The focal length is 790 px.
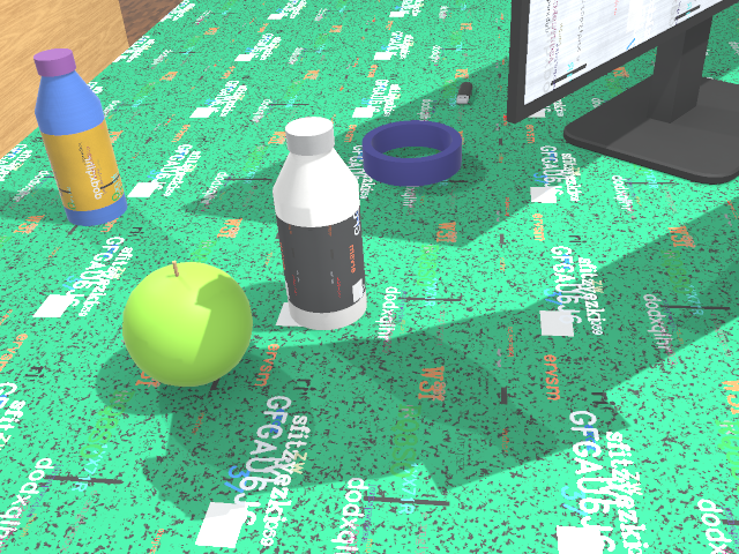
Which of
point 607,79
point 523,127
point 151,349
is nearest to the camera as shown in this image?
point 151,349

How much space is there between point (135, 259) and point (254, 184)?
0.147 m

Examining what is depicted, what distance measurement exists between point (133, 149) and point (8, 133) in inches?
17.80

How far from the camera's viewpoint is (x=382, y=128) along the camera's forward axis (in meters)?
0.768

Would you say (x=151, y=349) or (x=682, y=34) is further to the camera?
(x=682, y=34)

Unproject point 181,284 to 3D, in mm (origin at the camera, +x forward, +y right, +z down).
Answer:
(474, -113, 4)

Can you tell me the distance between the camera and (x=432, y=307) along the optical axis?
56.4cm

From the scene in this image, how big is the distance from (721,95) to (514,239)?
0.354 metres

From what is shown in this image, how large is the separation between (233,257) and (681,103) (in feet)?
1.529

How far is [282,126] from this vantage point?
0.847m

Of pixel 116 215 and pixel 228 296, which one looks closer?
pixel 228 296

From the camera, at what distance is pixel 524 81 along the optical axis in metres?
0.544

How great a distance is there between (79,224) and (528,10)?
41.8cm

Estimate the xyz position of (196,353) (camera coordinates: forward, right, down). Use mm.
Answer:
(467, -102, 45)

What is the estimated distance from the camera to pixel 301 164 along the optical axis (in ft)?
1.617

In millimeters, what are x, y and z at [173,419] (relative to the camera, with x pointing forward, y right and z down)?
(484, -120, 87)

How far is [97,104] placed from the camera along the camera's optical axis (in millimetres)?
653

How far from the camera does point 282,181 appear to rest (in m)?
0.504

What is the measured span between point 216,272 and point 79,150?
0.781 feet

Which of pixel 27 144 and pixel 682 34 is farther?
pixel 27 144

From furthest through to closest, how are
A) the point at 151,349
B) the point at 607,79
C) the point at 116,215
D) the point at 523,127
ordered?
1. the point at 607,79
2. the point at 523,127
3. the point at 116,215
4. the point at 151,349

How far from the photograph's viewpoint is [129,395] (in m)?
0.505

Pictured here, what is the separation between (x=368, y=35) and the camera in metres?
1.091
